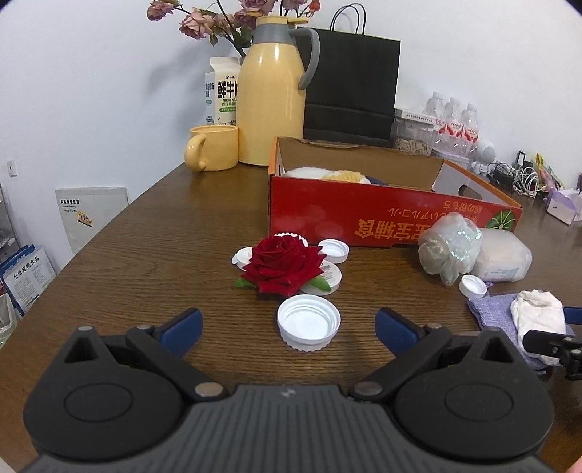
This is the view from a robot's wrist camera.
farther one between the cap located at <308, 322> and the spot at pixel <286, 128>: the spot at pixel <286, 128>
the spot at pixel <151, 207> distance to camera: 13.4 inches
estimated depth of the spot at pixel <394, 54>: 19.4 inches
